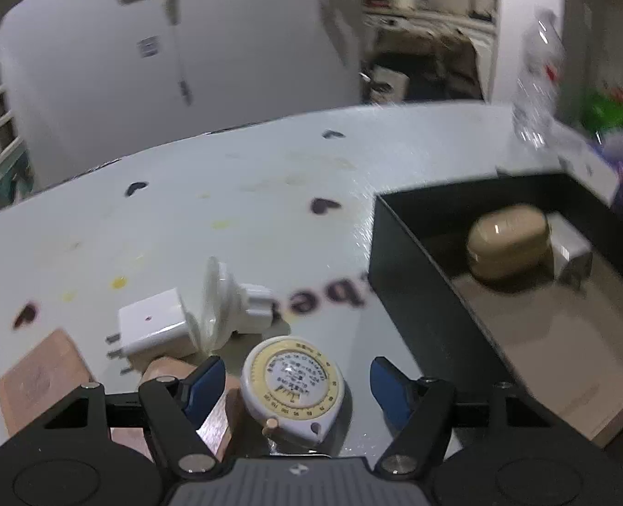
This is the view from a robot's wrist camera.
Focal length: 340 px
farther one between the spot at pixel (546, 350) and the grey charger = grey charger
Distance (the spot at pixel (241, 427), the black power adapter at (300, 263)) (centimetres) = No black power adapter in this image
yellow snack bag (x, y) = Not found
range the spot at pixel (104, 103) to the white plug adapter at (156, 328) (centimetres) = 96
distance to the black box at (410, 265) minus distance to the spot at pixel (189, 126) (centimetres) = -80
